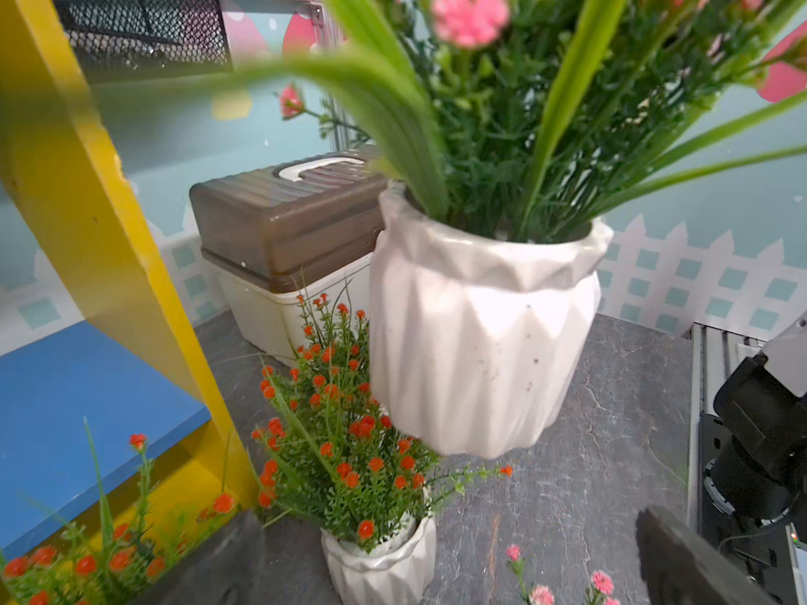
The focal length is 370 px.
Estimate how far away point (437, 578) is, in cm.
32.1
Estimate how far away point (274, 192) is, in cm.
43.0
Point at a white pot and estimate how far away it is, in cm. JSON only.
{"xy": [485, 308], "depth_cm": 9.2}
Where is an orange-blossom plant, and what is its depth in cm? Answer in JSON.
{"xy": [348, 475], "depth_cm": 21.1}
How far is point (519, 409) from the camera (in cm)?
10.8
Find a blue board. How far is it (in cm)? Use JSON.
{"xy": [18, 449], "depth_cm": 24.4}
